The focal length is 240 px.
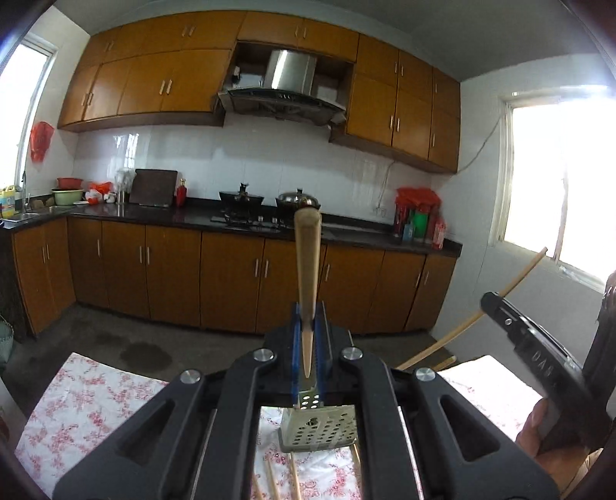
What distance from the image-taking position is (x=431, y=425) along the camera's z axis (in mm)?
45

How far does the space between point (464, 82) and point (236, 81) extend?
6.794ft

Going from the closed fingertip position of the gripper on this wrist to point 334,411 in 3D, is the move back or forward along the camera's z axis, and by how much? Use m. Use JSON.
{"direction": "forward", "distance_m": 0.117}

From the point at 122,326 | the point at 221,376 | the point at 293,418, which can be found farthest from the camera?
the point at 122,326

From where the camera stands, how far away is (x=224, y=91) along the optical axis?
3.816 ft

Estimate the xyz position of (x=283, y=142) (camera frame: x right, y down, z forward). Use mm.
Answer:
(-178, -860, 1722)

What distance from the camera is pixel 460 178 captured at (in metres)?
1.661

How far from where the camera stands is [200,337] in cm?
137.4

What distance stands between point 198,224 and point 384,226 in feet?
5.042

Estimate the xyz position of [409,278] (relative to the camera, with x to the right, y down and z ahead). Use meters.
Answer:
(0.748, 0.200, 1.601)

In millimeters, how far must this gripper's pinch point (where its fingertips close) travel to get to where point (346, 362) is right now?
58

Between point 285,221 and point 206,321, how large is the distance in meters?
0.842

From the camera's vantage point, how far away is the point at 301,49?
4.013 ft

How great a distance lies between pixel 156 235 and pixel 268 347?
140.7 cm

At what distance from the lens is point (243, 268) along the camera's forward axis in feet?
4.425

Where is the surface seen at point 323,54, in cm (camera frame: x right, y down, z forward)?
(12.2, -141.4, 125.6)

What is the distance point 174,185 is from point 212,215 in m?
0.489

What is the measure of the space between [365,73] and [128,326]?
2.470 metres

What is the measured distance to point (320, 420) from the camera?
0.252 m

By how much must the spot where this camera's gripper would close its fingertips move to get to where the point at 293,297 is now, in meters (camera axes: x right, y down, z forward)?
(-0.083, 0.255, 1.330)

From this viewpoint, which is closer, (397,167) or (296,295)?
(296,295)

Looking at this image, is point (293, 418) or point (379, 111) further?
point (379, 111)

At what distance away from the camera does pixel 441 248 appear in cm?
167.5

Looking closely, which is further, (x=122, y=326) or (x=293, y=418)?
(x=122, y=326)

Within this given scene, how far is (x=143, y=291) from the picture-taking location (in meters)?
1.252

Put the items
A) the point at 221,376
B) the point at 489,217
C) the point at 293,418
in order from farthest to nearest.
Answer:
the point at 489,217
the point at 293,418
the point at 221,376

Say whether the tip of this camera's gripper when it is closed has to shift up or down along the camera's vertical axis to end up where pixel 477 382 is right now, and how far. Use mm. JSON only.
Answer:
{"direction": "down", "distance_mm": 335}
